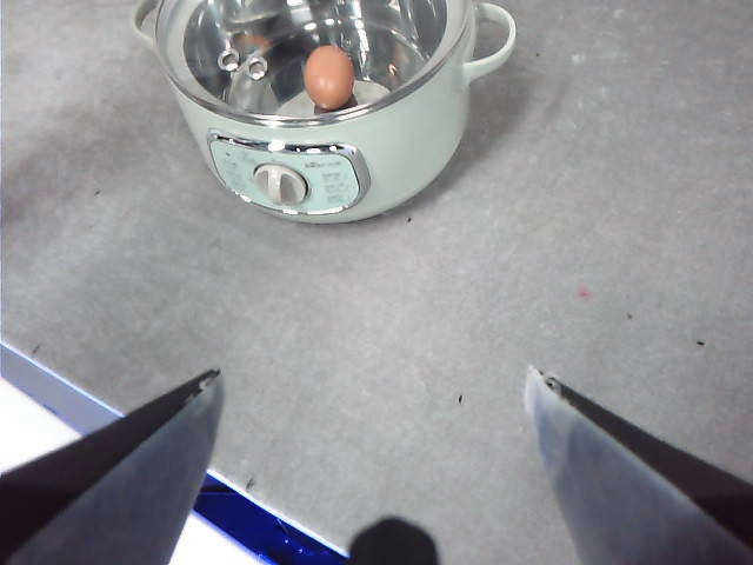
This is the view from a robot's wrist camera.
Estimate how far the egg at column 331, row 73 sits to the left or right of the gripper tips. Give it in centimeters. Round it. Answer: 4 cm to the left.
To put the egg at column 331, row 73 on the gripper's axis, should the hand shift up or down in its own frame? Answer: Up.
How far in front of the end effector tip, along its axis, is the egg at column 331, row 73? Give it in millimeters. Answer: 353 mm.
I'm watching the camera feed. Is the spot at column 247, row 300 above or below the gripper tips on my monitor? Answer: Above.
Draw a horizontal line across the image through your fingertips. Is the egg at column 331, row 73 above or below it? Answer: Above.
